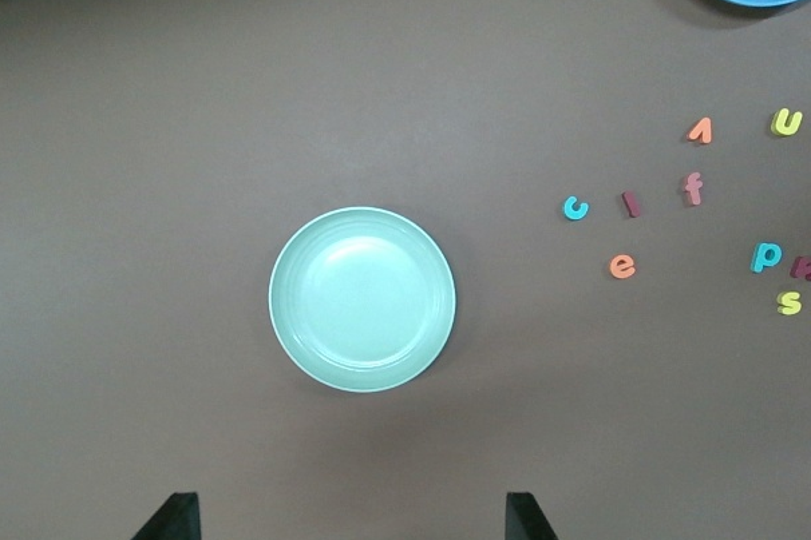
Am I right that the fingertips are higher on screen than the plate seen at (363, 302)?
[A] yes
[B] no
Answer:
B
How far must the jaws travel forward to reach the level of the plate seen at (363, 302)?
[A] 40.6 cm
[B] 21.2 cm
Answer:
A
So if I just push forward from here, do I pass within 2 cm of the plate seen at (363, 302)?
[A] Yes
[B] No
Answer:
B
